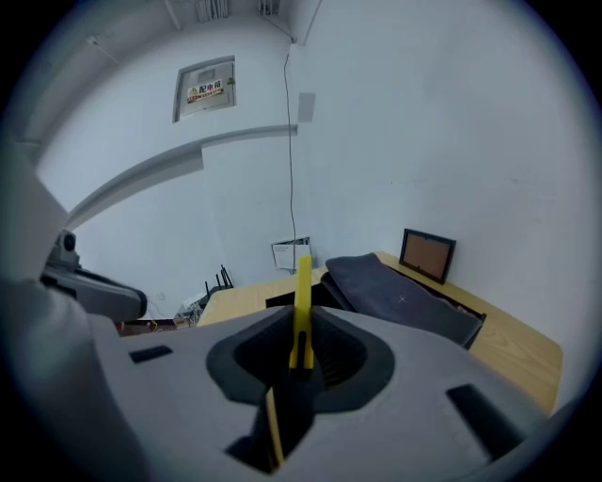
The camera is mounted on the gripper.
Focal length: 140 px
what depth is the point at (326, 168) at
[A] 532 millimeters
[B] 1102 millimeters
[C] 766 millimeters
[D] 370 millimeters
C
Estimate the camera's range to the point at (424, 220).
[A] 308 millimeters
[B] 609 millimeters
A
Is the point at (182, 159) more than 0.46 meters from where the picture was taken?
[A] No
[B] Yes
B
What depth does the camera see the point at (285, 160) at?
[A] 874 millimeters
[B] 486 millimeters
A
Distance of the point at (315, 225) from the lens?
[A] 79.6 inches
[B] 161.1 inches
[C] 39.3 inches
C
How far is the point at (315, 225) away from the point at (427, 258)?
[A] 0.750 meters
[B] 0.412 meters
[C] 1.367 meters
A
